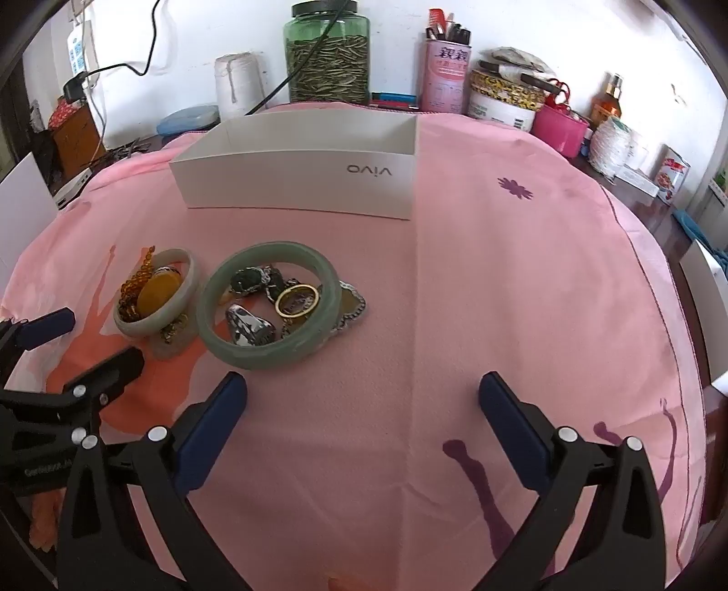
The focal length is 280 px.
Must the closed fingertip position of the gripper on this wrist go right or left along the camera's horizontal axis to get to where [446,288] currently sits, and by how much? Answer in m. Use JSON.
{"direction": "right", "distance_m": 0.043}

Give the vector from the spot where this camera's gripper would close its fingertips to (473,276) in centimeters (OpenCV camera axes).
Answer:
(6.2, -4.9, 1.9)

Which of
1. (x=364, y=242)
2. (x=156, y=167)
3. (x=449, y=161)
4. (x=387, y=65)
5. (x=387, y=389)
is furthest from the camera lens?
(x=387, y=65)

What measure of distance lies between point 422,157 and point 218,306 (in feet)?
0.692

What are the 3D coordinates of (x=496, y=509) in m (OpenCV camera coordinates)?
(0.054, 0.085, 0.078)

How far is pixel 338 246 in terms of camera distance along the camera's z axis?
162 millimetres

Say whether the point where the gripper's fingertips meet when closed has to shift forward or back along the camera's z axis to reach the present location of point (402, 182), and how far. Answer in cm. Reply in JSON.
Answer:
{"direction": "forward", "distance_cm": 2.6}

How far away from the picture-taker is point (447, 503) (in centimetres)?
8.2

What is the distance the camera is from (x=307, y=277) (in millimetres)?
150

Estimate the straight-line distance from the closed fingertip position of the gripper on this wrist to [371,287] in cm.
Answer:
4.5

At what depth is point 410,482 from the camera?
89 millimetres

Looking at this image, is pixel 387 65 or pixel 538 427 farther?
pixel 387 65

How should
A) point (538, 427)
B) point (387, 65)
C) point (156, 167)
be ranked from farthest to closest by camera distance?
point (387, 65), point (156, 167), point (538, 427)

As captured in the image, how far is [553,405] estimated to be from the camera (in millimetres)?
103

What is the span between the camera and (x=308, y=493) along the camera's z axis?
0.284 feet

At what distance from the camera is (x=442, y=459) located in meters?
0.094

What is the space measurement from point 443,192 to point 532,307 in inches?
4.32

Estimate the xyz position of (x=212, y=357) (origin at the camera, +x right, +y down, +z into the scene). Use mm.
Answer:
(-73, 29, 121)

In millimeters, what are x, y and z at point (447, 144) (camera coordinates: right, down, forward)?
(90, -161, 253)

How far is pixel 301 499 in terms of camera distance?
0.279 ft

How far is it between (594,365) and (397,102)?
406mm

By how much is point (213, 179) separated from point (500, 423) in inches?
8.79

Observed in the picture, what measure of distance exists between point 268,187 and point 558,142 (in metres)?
0.391

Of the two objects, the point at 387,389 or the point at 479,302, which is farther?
the point at 479,302

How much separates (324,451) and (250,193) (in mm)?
169

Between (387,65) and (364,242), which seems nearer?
(364,242)

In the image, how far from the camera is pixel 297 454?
0.096m
